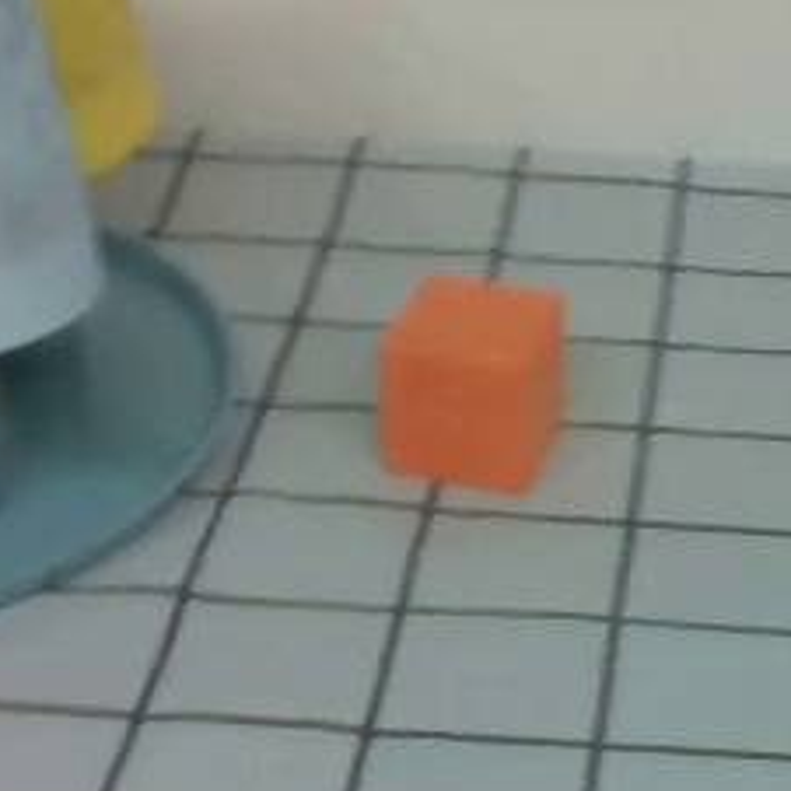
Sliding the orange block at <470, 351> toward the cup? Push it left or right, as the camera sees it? left
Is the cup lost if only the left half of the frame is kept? no
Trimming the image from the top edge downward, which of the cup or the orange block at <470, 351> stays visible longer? the orange block
